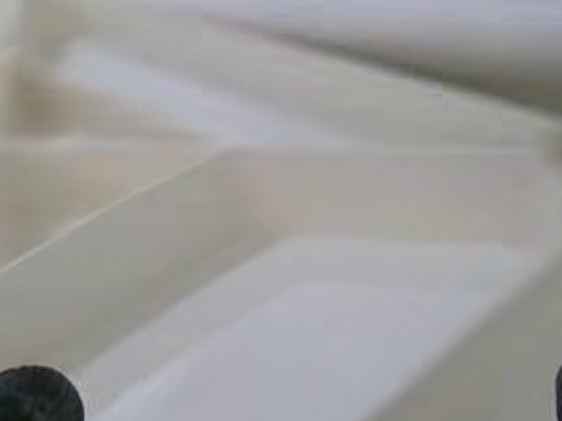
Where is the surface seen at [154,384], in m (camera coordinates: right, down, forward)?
(-0.036, 0.050, 0.216)

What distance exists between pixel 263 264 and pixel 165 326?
38mm

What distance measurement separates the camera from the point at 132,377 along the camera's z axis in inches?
8.67

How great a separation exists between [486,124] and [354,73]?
0.072 meters

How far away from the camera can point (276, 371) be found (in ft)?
0.695

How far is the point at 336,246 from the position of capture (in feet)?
0.836

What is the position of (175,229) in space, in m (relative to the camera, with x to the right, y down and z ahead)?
(-0.035, 0.006, 0.257)

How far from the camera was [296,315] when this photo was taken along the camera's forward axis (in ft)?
0.754

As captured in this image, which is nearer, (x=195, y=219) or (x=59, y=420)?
(x=59, y=420)

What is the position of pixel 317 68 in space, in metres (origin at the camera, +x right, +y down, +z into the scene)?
(0.016, -0.060, 0.333)

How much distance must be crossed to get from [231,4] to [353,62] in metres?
0.092

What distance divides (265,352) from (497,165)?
0.297 feet

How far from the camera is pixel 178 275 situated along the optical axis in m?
0.250

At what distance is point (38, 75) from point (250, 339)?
0.801ft

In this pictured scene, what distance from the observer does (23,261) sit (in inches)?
9.09

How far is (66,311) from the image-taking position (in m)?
0.232

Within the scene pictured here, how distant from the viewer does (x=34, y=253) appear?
233mm

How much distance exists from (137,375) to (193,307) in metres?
0.030

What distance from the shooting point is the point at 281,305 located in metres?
0.235
